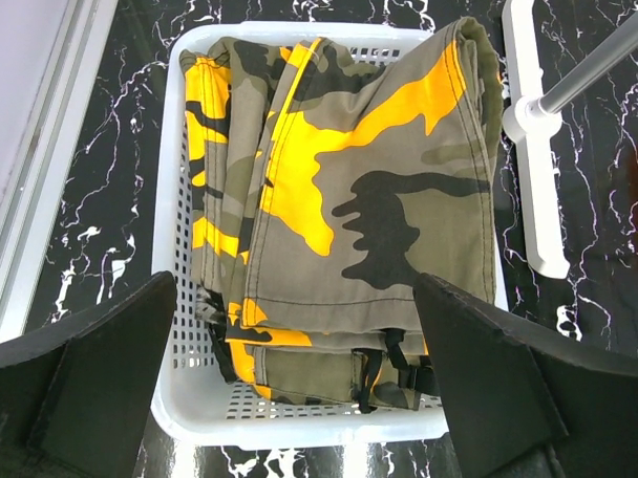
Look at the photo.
Give the pixel coordinates of a white basket.
(282, 29)

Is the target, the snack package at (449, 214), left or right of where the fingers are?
Not in this picture

